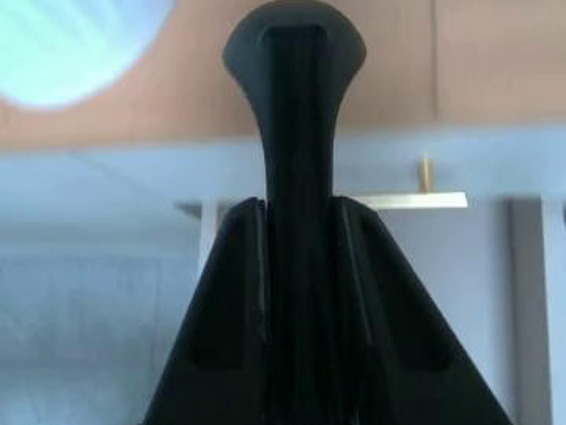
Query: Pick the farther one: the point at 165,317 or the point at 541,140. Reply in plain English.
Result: The point at 165,317 sits farther back.
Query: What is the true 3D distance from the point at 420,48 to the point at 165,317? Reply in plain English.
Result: About 89.9cm.
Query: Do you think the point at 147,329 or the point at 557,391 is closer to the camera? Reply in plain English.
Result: The point at 557,391 is closest.
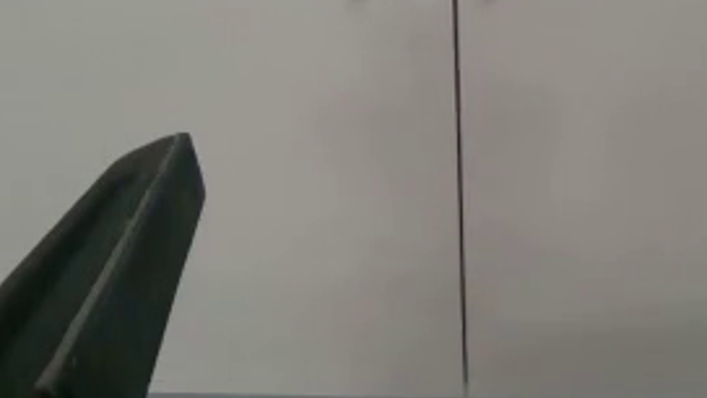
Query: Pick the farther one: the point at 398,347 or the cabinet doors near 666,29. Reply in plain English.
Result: The point at 398,347 sits farther back.
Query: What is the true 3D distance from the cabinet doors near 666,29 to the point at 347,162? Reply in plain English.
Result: About 22.6cm.
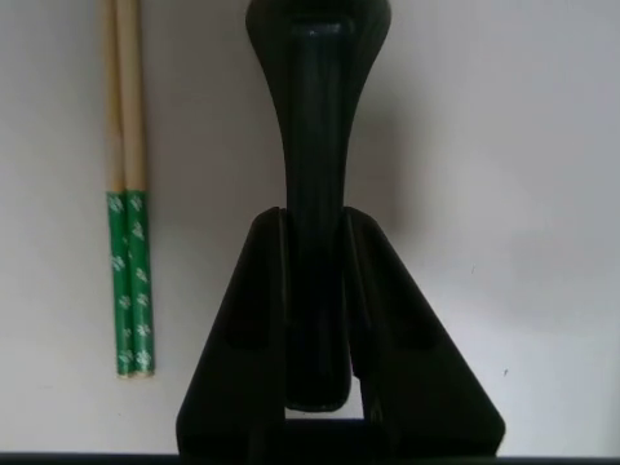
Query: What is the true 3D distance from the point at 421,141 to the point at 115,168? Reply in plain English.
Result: About 11.0cm.
